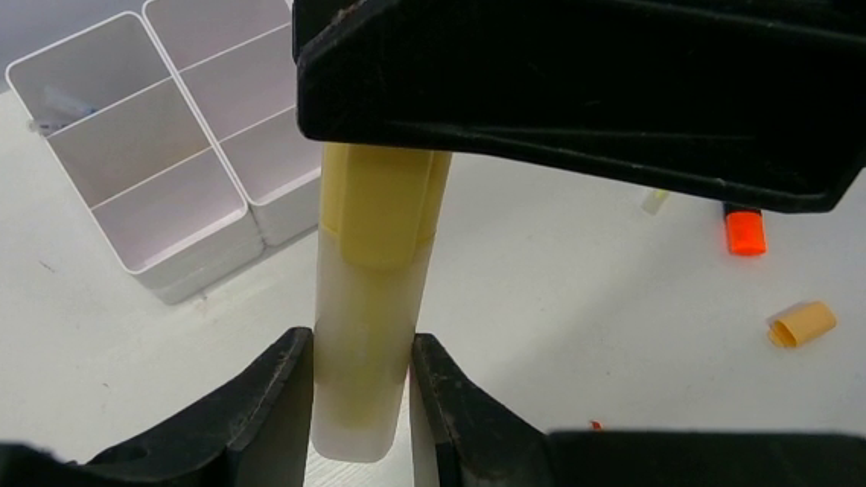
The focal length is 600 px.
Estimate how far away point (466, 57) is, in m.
0.080
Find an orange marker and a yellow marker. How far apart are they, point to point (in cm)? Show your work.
Orange marker: pixel (745, 222), depth: about 47.6 cm
Yellow marker: pixel (382, 192), depth: about 10.9 cm
Offset in the image plane: about 29.2 cm
Depth offset = 47.6 - 10.9 = 36.7 cm
Total distance = sqrt(offset in the image plane^2 + depth offset^2) = sqrt(29.2^2 + 36.7^2) = 46.9 cm
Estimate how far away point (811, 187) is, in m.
0.085
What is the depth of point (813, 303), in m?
0.451
